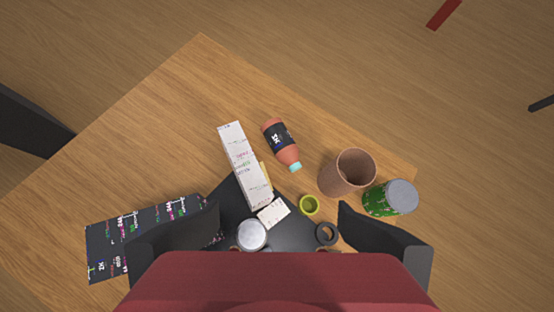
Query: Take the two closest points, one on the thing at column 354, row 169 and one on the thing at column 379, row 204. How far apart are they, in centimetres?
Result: 4.0
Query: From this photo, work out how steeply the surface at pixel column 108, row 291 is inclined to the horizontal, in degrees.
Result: 0
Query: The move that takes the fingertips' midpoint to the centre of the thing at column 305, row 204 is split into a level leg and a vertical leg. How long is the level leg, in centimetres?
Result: 12.0
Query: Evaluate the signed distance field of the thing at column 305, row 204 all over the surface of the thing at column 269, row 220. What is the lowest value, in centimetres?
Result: 2.1
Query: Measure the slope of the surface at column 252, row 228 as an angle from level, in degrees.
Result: 0
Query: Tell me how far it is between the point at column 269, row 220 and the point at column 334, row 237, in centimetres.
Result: 15.1
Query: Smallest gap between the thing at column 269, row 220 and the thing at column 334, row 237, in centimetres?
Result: 7.1
